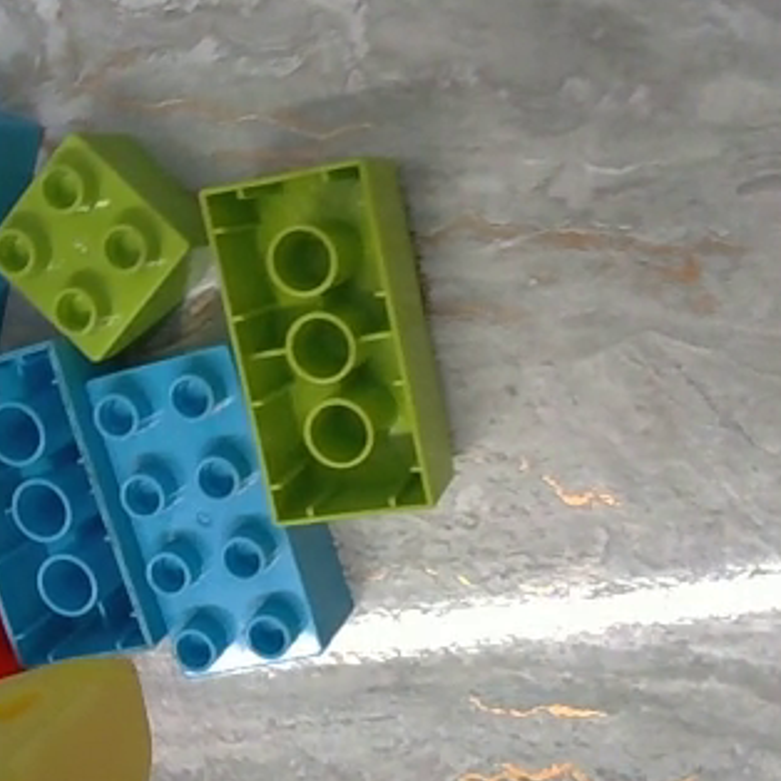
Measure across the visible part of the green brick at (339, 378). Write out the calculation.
Actual size ≈ 6.3 cm
Endpoints: (297, 172), (367, 513)
Apparent size = √((367 - 297)² + (513 - 172)²) = 348 px
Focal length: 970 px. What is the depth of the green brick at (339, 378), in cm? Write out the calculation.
Distance from the camera = focal length · actual size / apparent size = 970 · 6.3 / 348 = 17.6 cm
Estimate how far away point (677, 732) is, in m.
0.198
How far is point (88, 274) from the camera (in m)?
0.183
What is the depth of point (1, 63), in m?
0.200
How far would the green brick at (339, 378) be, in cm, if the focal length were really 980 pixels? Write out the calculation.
Distance from the camera = focal length · actual size / apparent size = 980 · 6.3 / 348 = 17.7 cm
